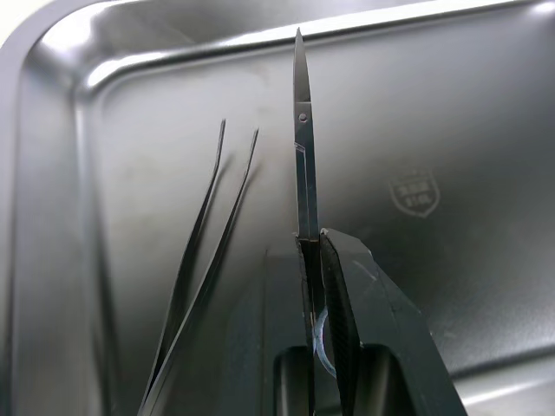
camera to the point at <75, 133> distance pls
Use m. 0.156
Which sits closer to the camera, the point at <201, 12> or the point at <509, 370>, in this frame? point at <509, 370>
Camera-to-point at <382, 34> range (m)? 0.185
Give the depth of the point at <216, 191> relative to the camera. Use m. 0.150
